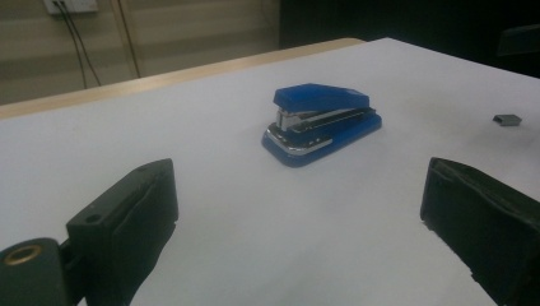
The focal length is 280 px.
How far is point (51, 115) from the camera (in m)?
0.309
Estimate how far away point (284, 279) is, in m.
0.168
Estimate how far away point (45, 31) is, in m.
1.072
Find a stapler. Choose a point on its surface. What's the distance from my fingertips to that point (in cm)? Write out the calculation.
Where the fingertips would meet: pixel (293, 171), depth: about 11.4 cm
Stapler: pixel (326, 116), depth: about 27.3 cm
Forward = object depth - fingertip depth = 27.3 - 11.4 = 15.9 cm
Right of the fingertips: about 4.6 cm
Down from the fingertips: about -4.3 cm
Total distance = sqrt(forward^2 + right^2 + down^2) = sqrt(15.9^2 + 4.6^2 + (-4.3)^2) = 17.1 cm
